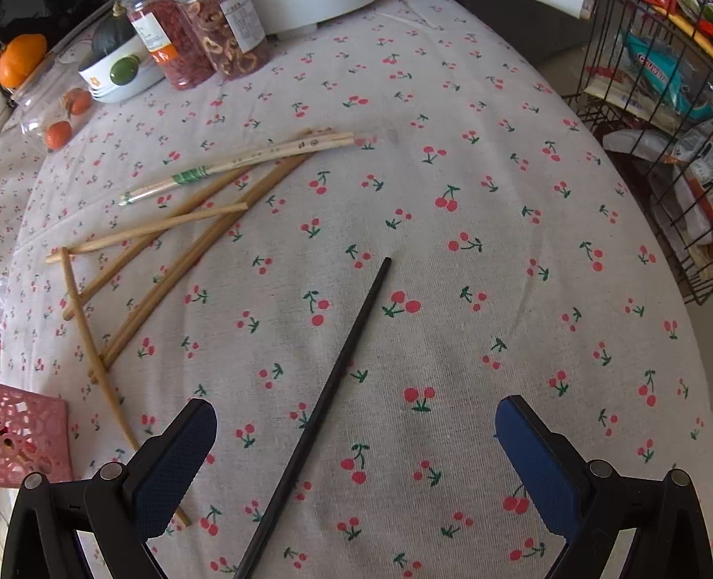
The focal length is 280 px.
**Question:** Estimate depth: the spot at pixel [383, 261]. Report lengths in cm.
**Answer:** Roughly 16.4 centimetres.

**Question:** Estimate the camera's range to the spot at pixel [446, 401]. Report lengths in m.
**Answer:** Its depth is about 0.138 metres.

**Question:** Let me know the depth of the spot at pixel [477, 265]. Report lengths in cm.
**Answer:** 15.7 centimetres, roughly.

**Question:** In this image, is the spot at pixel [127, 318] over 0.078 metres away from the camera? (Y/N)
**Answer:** Y

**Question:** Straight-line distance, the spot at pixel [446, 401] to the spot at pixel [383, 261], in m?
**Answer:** My estimate is 0.075 metres.

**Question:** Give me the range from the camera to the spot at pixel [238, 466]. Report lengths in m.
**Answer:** The camera is 0.141 metres from the spot at pixel [238, 466].

